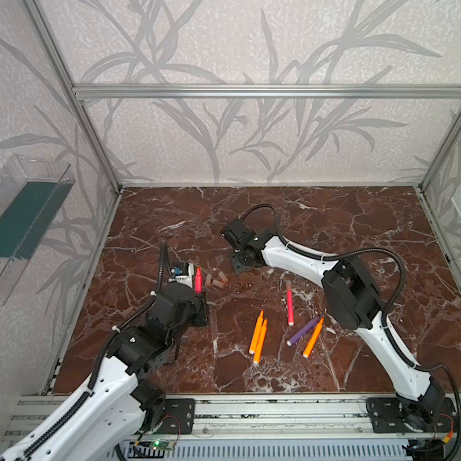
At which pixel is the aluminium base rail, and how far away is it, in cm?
(173, 417), 74.5 cm
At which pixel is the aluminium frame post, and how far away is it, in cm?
(40, 17), 80.0 cm
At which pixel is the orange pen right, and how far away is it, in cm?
(310, 346), 84.9 cm
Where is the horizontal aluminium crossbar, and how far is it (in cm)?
(446, 92), 96.8 cm
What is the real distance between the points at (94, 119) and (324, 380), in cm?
102.5
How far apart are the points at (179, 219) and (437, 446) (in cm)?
93.5
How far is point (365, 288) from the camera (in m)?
0.63
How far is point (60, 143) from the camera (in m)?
0.95
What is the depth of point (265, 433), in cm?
73.8
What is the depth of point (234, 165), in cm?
121.7
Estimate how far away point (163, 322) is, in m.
0.58
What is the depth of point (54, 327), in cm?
90.7
